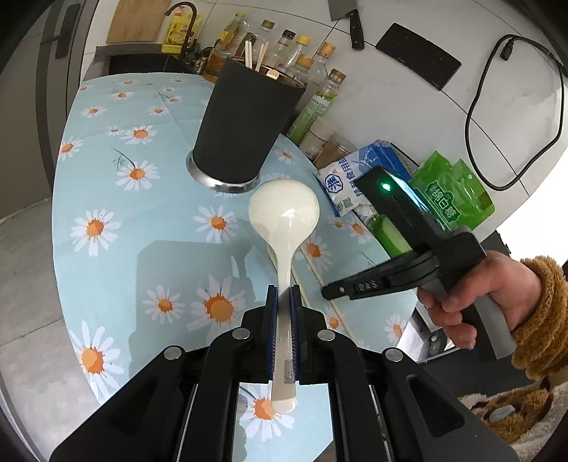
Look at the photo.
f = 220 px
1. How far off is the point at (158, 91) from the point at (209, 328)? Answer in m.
0.537 m or so.
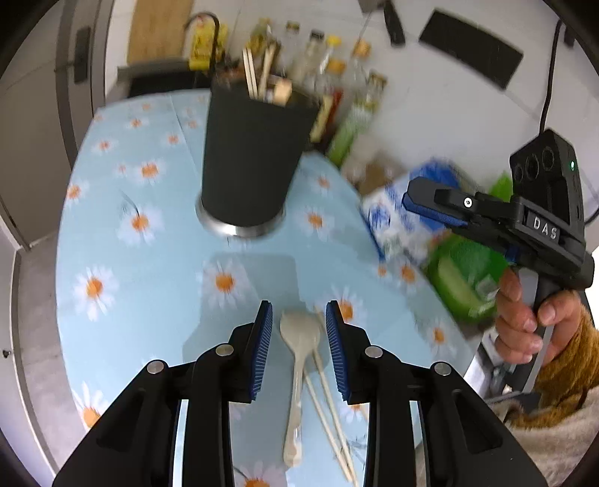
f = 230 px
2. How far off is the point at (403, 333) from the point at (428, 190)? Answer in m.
0.197 m or so.
